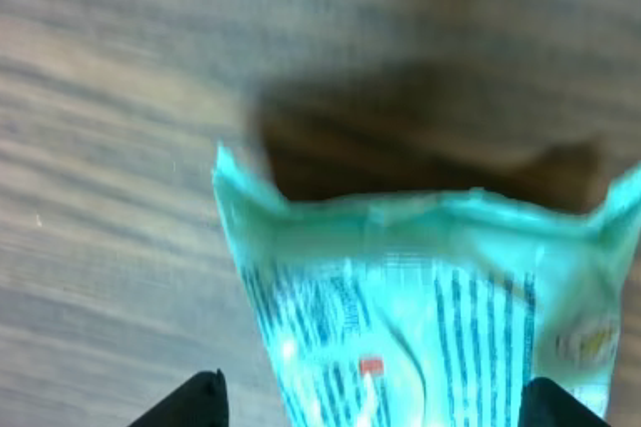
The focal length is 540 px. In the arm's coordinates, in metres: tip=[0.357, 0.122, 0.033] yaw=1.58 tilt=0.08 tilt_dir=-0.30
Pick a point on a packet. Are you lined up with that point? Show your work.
Packet: pixel (434, 297)
Spot straight below the gripper: (380, 358)
Error right in the picture ≈ 0.010 m
Error up in the picture ≈ 0.015 m
Picture right, in the arm's axes = (cos(yaw), sin(yaw)) = (cos(1.58), sin(1.58)) = (-0.009, 1.000)
Picture up, in the arm's axes = (-sin(yaw), cos(yaw)) = (-1.000, -0.009)
Move = error right × picture right + error up × picture up = 0.010 × (-0.009, 1.000) + 0.015 × (-1.000, -0.009) = (-0.015, 0.010) m
New position = tip + move = (0.357, 0.122) + (-0.015, 0.010) = (0.342, 0.132) m
Length of the move = √((-0.015)² + 0.010²) = 0.018 m
Lined up (within 0.02 m)? 0.018 < 0.02, so yes
